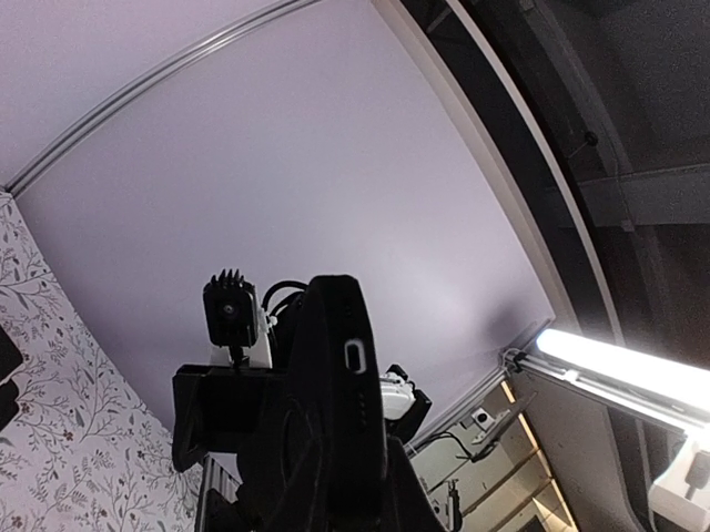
1. Find the difference in distance from the camera, pixel column 384, row 320 versus pixel column 155, row 147. (Unit: inches) A rough figure will do. Spell it out.
six inches
2. camera to pixel column 211, row 37 distance pls
(Unit: inches) A rough figure will do. Spell it out.
twenty-six inches
3. In this picture, how far from the camera is pixel column 455, row 253 in inches? A rough figure will do. Spell it out.
thirty-four inches
4. Estimate the distance from the camera to pixel column 443, row 376. (Unit: inches) A rough figure will do. Spell it out.
thirty-five inches
5. How far into the scene is pixel column 582, row 145, counting from the camera in inches? A rough figure will do. Spell it out.
eighty-two inches
6. How far would I have to move to get from pixel column 211, row 37 to pixel column 455, row 253 in a straight line in inches? A rough figure will do. Spell it out.
twenty-nine inches
7. Pixel column 582, row 145 to pixel column 155, row 147, how far in inches? A rough figure will do. Spell it out.
ninety-six inches
8. Checking: how far is pixel column 384, row 320 from pixel column 443, row 376 in inches? A rough figure will do. Spell it out.
nine inches
